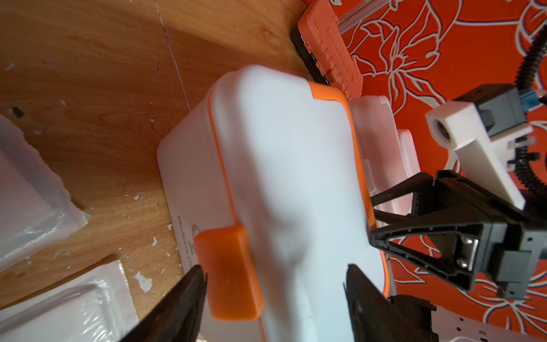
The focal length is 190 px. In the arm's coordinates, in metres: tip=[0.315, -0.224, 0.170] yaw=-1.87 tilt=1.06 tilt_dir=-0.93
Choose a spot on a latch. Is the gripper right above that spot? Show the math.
Latch: at (229, 272)
Where the gripper would land: (265, 271)
Gap right in the picture ~ -0.011 m
Gap up in the picture ~ 0.000 m
Picture right, in the arm's axes = (cos(yaw), sin(yaw)) = (cos(-1.87), sin(-1.87)) = (-0.295, -0.956)
Picture up, in the arm's axes = (-sin(yaw), cos(yaw)) = (0.956, -0.295)
Move = gap right * picture right + gap up * picture up = -0.011 * (-0.295, -0.956) + 0.000 * (0.956, -0.295) = (0.003, 0.011) m
Target = tip + move = (0.315, -0.224) + (0.003, 0.011) = (0.318, -0.213) m
Distance to move = sqrt(0.003**2 + 0.011**2) = 0.011 m
Lined up (within 0.02 m)? 0.011 < 0.02, so yes
